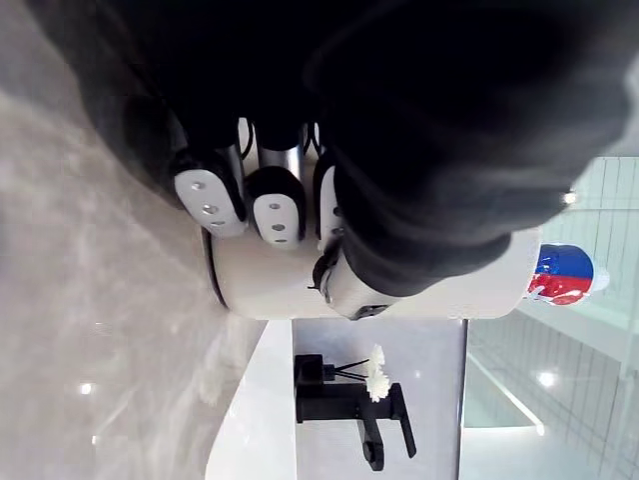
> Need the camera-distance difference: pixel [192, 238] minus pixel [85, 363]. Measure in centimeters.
~5.6 cm
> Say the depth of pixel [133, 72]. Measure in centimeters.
~8.4 cm
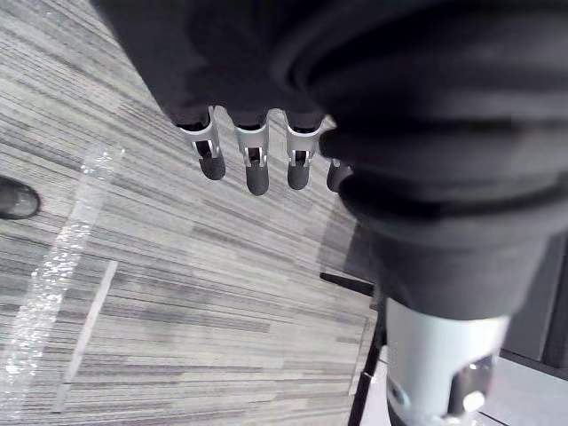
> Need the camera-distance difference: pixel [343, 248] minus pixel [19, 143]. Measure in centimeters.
~51.3 cm
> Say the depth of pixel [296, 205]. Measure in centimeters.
~79.1 cm
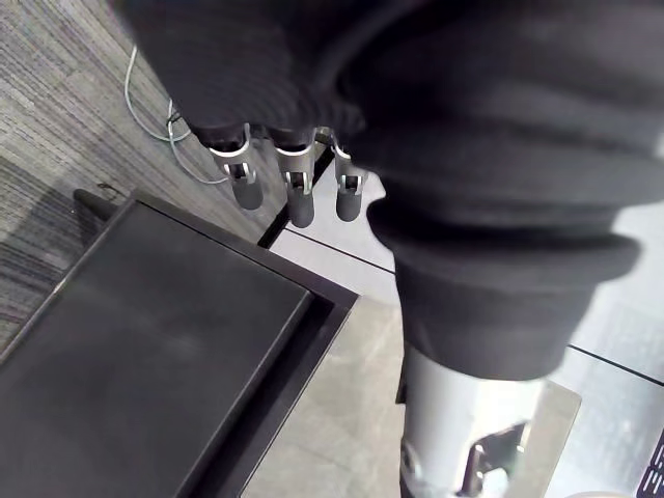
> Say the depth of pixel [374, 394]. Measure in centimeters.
~19.9 cm
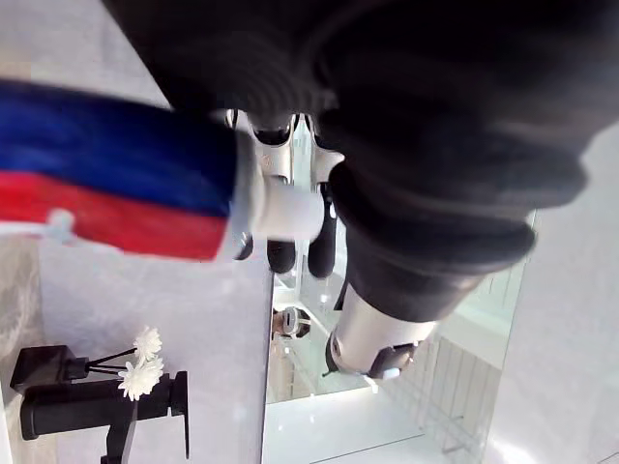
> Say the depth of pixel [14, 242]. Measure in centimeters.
~32.0 cm
